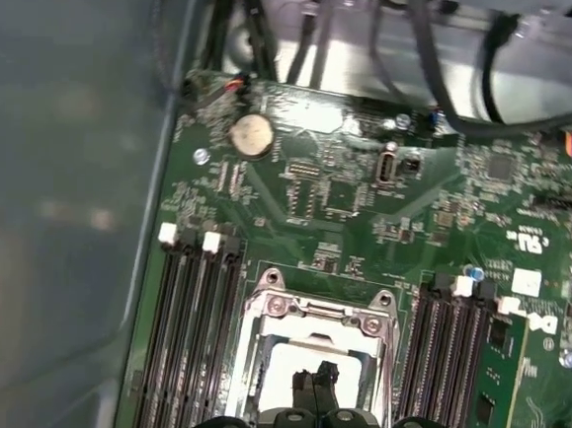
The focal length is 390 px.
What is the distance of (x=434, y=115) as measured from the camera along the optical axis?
176 mm

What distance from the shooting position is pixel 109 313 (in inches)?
6.68

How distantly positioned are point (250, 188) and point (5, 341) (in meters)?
0.118

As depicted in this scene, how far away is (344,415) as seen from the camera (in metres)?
0.108

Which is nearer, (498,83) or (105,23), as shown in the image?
(105,23)

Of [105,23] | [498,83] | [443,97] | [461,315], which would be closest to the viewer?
[105,23]

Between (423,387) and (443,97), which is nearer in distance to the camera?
(443,97)

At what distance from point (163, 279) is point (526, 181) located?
0.185 meters

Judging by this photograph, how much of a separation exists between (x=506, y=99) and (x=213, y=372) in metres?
0.207

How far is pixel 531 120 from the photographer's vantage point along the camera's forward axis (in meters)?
0.186

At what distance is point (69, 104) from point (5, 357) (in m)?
0.076

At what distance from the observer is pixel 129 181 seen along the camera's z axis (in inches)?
6.59

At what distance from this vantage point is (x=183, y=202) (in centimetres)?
19.7

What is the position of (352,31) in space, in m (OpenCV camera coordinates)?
(0.036, -0.099, 0.214)

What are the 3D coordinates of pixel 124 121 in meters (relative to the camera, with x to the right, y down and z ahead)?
(-0.063, -0.036, 0.154)

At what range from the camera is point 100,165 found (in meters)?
0.142

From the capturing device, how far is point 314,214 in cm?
19.4

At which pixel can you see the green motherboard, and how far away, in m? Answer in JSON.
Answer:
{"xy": [350, 193], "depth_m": 0.194}
